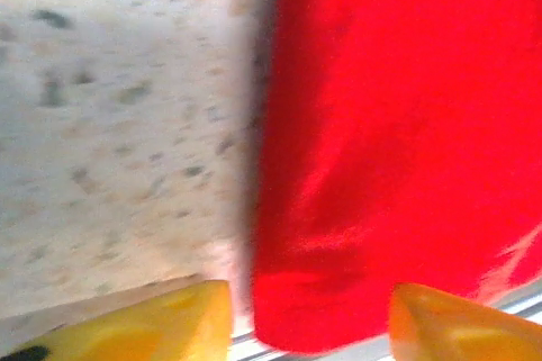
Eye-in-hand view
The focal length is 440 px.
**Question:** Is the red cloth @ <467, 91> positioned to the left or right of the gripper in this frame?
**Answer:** right

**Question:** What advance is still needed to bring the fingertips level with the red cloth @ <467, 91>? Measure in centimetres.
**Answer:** 2.4

